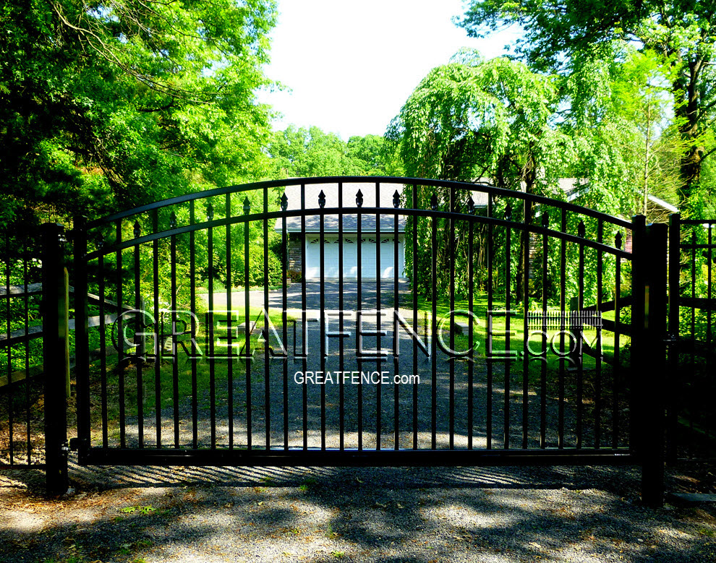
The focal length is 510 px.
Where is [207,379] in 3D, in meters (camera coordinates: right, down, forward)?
(-2.26, 1.48, 7.74)

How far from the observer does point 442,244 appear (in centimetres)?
1622

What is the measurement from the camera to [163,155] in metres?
8.62

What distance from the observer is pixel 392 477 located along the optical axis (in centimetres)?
404

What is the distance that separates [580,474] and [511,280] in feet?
41.3

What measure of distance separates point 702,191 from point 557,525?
1698cm

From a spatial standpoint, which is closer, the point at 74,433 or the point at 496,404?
the point at 74,433

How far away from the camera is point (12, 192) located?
733 centimetres

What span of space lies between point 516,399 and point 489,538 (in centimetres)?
351

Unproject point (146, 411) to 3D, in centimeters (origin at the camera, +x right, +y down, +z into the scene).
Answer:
(-240, 148, 584)

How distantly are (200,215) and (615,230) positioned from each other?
1107 cm

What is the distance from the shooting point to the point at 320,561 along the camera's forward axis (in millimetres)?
2830

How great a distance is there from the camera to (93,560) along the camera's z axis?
2838 millimetres

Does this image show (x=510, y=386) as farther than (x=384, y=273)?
No

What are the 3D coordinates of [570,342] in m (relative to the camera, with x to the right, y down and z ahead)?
(3.32, 0.96, 8.03)

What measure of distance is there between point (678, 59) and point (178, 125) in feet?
54.6

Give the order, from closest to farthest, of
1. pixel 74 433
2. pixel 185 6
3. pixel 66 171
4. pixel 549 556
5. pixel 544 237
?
1. pixel 549 556
2. pixel 544 237
3. pixel 74 433
4. pixel 66 171
5. pixel 185 6

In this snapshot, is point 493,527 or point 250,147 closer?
point 493,527

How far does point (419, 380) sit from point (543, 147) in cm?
935

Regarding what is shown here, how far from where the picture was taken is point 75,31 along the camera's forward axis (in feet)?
25.2

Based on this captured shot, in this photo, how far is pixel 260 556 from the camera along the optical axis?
288 centimetres

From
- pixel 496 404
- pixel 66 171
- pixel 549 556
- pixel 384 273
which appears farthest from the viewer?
pixel 384 273

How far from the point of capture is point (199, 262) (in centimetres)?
1541
